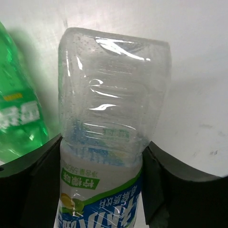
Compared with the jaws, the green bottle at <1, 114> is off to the left.
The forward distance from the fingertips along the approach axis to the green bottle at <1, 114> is 0.3 inches.
